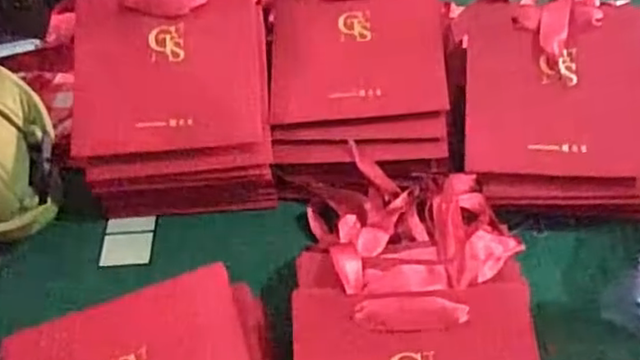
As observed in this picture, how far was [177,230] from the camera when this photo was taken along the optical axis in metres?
0.533

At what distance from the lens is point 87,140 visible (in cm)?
49.2

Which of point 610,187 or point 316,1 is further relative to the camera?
point 316,1

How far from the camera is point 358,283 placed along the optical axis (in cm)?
39.6

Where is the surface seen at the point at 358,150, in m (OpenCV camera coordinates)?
(0.030, -0.023, 0.497)

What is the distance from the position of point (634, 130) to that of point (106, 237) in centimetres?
41.9

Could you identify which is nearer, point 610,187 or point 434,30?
point 610,187

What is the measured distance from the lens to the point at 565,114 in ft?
1.579

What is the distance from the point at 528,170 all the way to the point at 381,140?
0.114 m

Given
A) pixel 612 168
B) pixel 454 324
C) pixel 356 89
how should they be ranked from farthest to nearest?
pixel 356 89
pixel 612 168
pixel 454 324

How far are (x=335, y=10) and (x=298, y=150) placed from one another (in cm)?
12.7

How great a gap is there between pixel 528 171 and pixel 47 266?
38.1 centimetres

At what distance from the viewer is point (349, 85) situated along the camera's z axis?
0.516 m

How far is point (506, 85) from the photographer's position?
491 mm

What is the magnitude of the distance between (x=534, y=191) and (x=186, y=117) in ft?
0.892

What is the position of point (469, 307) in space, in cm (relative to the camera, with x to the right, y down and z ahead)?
(8.8, 7.5, 37.8)

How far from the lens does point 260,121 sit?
0.499 m

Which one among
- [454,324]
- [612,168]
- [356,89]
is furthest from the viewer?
[356,89]

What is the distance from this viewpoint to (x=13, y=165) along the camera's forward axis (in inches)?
19.25

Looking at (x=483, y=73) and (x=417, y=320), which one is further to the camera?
(x=483, y=73)

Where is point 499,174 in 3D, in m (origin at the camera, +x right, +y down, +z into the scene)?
(0.138, -0.004, 0.491)

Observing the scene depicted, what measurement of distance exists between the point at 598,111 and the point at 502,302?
7.37 inches

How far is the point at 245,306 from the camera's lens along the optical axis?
425mm
